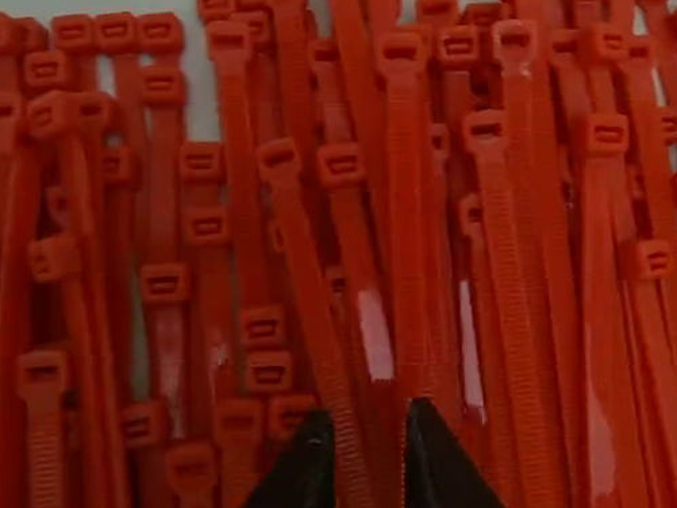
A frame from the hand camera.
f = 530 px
Tell me how far into the scene the spot at pixel (x=95, y=74) sits, measured from the camera. [inches] Tell me briefly.
The spot at pixel (x=95, y=74) sits about 4.7 inches away.
i need the depth for the spot at pixel (x=673, y=391)
[inches] Tell me briefly.
The depth is 4.1 inches.
Is the spot at pixel (x=199, y=320) more distant from the camera than 8.5 inches? Write 1 for yes and 0 for no.
0
what depth is the spot at pixel (x=431, y=129) at
[inches] Tell me briefly.
Estimated at 4.2 inches.
For this image, determine the depth of the spot at pixel (x=296, y=93). [inches] Tell me briefly.
4.4 inches.
